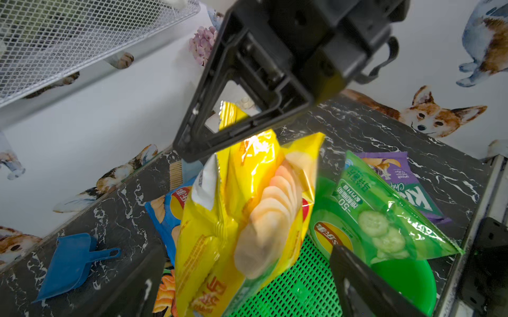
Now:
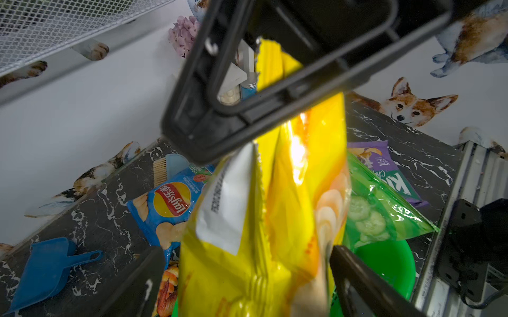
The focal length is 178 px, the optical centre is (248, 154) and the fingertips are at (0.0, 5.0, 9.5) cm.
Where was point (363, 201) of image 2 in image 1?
[382, 217]
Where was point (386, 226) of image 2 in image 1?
[406, 244]
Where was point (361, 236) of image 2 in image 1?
[377, 252]
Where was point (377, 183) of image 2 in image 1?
[396, 199]
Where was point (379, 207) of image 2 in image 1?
[398, 224]
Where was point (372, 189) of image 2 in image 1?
[391, 205]
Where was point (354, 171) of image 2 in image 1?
[372, 186]
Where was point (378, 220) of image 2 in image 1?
[397, 238]
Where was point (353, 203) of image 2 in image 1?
[370, 218]
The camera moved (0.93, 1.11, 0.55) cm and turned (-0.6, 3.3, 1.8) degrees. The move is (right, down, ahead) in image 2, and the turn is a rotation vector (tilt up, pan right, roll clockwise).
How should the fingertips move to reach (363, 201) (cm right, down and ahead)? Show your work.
In image 1: (382, 217)
Lens distortion: small
Without the rotation = (382, 217) rotated by (0.6, -3.3, -1.8) degrees = (368, 209)
Parallax in y = 209 - 201 = 8 px, too small to triangulate
Depth: about 26.7 cm
Right of the camera: about 17.4 cm
Down from the camera: about 6.6 cm
Offset = (right, down, depth) - fingertips = (17.4, 6.6, 26.7) - (0.0, 5.0, 9.5) = (17.4, 1.6, 17.2) cm
Between the fingers? no
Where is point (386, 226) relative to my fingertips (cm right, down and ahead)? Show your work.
In image 1: (406, 244)
Lens distortion: small
Without the rotation = (406, 244) rotated by (0.6, -3.3, -1.8) degrees = (390, 233)
Parallax in y = 233 - 226 = 7 px, too small to triangulate
Depth: about 25.5 cm
Right of the camera: about 20.0 cm
Down from the camera: about 9.7 cm
Offset = (right, down, depth) - fingertips = (20.0, 9.7, 25.5) - (0.0, 5.0, 9.5) = (20.0, 4.7, 16.0) cm
Between the fingers? no
